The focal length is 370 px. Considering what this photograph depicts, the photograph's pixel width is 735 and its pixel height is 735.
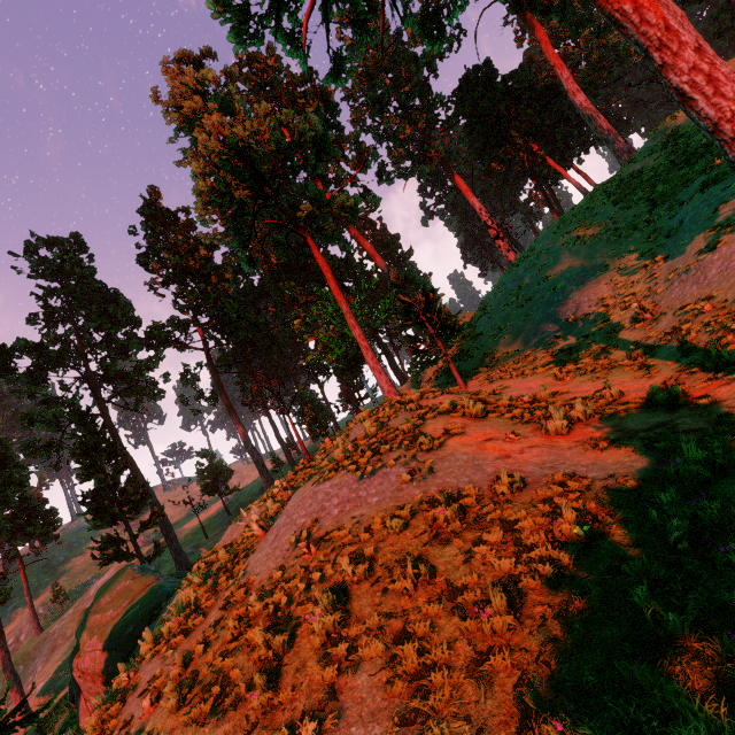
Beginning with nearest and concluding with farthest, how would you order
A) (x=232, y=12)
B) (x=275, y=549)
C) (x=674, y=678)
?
(x=674, y=678) < (x=275, y=549) < (x=232, y=12)

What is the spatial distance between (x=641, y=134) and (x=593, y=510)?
9469 centimetres

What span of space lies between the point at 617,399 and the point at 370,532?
22.7 ft

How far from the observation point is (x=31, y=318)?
1422 inches

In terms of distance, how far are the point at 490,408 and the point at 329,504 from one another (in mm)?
5370

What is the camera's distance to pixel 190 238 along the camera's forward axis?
3497 centimetres

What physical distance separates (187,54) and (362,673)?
28914mm

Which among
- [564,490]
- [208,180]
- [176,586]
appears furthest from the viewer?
[208,180]

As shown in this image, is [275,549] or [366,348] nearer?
[275,549]

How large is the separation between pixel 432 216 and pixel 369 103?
26.6m

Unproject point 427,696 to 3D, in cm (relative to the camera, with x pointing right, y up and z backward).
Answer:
(58, -315, -352)

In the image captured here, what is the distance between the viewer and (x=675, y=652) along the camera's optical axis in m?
2.77

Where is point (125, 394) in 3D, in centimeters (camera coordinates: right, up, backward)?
(-2582, -288, -3925)

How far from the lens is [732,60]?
75.3 feet

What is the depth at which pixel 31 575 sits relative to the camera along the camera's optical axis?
58625mm

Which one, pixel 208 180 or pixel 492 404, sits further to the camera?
pixel 208 180

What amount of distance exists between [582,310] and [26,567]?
89223 mm

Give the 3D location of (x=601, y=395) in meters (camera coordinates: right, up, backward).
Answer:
(5.94, -0.72, -9.34)

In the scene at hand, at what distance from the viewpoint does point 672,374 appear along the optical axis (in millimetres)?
8938

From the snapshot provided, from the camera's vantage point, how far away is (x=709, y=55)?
4.84 meters

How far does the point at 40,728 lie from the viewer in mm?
23047

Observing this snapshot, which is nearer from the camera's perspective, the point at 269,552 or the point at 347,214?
the point at 269,552

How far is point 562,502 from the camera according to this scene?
4715 millimetres
